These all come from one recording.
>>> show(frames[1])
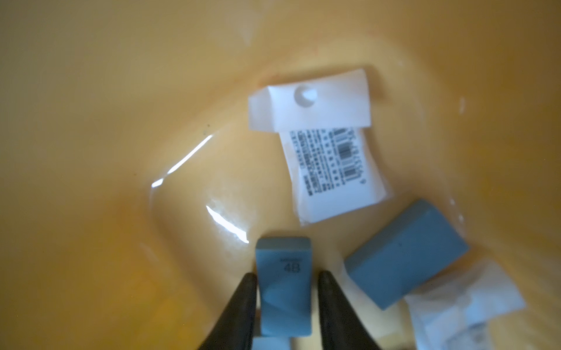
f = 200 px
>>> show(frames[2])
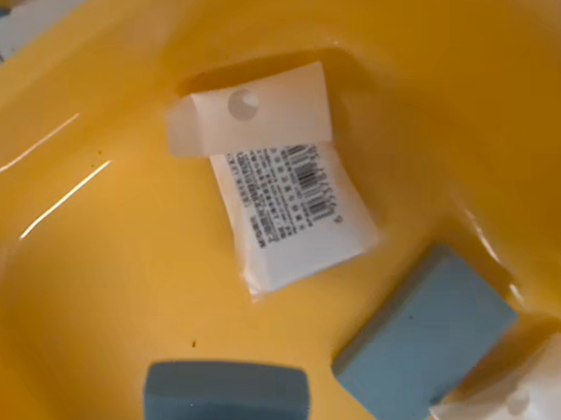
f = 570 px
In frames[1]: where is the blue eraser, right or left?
right
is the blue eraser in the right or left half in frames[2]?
right
